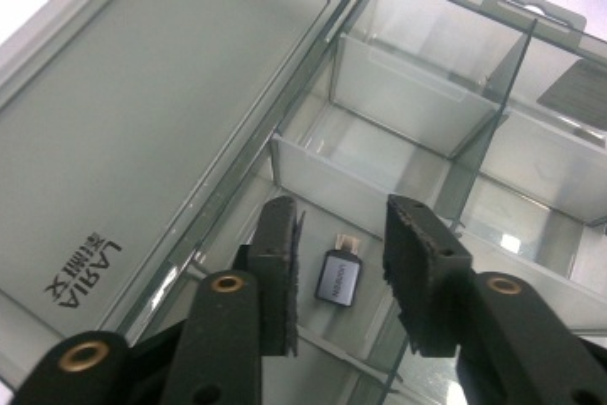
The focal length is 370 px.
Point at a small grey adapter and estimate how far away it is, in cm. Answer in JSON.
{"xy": [339, 275], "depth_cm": 13.9}
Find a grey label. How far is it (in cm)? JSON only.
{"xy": [597, 91], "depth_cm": 15.3}
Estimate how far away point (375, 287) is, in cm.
14.5
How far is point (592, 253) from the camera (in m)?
0.15
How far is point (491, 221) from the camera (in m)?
0.16
